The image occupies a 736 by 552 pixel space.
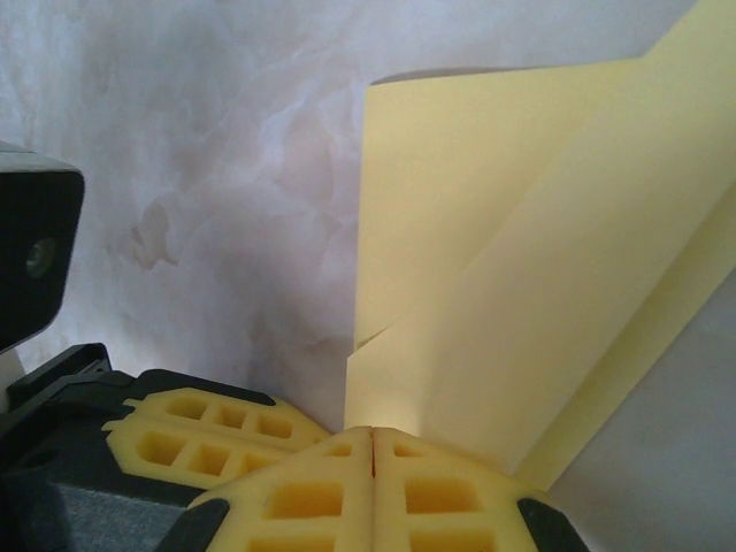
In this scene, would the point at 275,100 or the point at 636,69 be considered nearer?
the point at 636,69

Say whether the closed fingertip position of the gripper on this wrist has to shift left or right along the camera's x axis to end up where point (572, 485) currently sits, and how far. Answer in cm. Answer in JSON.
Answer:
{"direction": "right", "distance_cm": 3.8}

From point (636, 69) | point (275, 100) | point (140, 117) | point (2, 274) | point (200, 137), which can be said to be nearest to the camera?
point (636, 69)

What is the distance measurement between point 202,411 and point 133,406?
1.8 centimetres

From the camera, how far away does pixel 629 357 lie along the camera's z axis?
0.07 m

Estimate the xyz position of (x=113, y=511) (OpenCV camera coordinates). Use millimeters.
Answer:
(-50, 45, 87)

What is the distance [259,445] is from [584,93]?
0.10 metres

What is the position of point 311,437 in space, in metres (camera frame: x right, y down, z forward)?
(-0.015, 0.042, 0.122)

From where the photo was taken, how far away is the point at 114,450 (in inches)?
3.90

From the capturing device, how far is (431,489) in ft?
0.23

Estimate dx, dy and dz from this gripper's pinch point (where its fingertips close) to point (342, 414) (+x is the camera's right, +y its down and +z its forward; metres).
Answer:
(-0.008, 0.002, 0.032)

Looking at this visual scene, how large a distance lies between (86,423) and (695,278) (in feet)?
0.42

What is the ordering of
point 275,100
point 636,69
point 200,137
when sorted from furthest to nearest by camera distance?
point 200,137, point 275,100, point 636,69

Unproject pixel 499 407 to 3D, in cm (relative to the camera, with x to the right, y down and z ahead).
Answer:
(2.6, 2.5, 8.9)

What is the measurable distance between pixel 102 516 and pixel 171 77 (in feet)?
0.47

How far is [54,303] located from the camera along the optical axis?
4.63 inches

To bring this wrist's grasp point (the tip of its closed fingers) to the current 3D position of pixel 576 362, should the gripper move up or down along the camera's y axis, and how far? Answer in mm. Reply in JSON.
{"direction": "up", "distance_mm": 21}

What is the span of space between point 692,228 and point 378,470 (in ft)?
0.20

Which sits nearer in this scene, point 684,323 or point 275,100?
point 684,323

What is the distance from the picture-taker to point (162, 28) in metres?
0.16

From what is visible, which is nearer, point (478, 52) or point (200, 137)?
point (478, 52)

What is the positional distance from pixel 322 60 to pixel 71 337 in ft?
0.91

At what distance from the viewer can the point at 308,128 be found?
0.391ft

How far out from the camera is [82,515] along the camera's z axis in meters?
0.09

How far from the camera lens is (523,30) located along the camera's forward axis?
0.08 m

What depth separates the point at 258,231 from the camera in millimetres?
141

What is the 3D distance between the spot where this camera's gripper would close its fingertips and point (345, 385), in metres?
0.03
